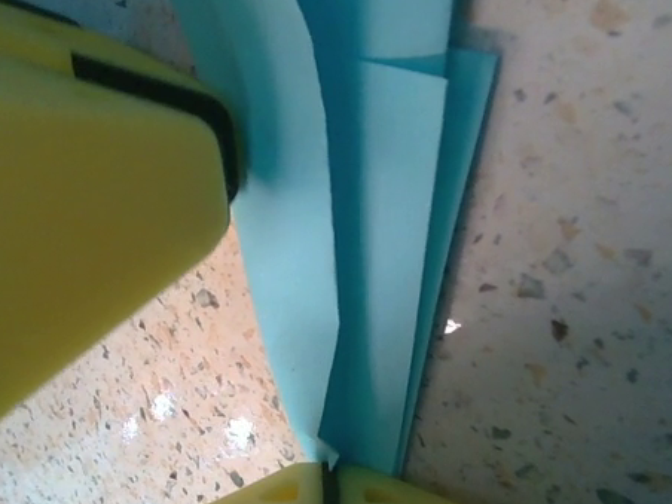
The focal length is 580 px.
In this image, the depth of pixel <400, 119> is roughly 6.9 cm.
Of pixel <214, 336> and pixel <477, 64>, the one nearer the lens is pixel <477, 64>.
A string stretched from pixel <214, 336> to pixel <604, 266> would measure 6.9 cm.
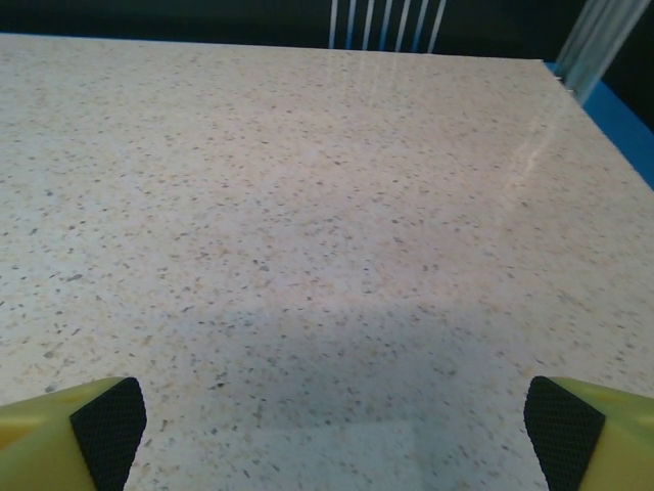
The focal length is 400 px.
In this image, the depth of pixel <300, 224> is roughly 25.3 cm.
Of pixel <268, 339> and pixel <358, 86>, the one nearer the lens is pixel <268, 339>.
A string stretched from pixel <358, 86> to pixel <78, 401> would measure 35.1 cm.
